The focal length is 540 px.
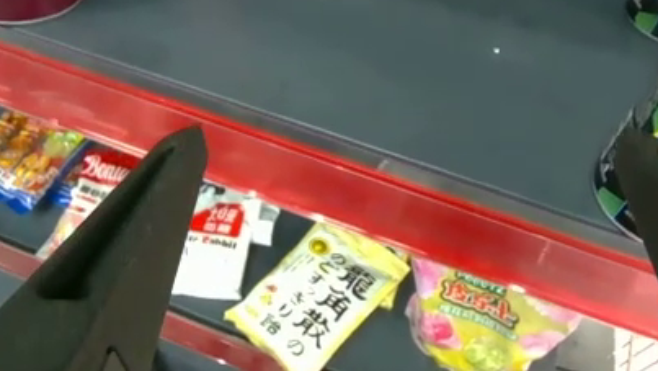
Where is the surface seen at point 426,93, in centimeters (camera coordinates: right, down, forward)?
(5.5, -5.1, 29.4)

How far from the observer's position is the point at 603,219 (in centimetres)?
24.3

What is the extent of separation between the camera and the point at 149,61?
308mm

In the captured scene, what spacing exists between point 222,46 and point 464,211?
0.170 meters

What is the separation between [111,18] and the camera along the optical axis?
1.089 feet

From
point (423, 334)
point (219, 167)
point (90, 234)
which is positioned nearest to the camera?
point (90, 234)

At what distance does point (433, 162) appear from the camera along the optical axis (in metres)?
0.265

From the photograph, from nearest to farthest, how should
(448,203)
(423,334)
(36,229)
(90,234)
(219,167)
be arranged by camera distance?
(90,234), (448,203), (219,167), (423,334), (36,229)

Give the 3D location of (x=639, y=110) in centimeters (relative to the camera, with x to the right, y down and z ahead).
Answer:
(13.0, -3.2, 21.5)

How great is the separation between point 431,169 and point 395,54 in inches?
3.45

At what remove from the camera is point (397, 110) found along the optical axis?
0.286 meters

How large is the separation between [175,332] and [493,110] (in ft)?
1.781

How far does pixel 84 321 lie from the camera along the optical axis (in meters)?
0.078

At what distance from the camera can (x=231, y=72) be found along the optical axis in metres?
0.303

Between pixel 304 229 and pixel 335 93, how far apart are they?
447 millimetres

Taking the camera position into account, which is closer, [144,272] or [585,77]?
[144,272]

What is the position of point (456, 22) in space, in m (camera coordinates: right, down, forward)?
(0.082, -0.105, 0.335)

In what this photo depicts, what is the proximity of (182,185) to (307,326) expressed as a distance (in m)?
0.558

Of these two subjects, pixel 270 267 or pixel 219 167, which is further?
pixel 270 267

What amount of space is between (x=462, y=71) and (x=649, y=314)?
0.159 meters

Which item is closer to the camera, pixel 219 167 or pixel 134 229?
pixel 134 229

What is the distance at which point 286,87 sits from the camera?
29.6 cm

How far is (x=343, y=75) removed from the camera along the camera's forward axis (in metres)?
0.302
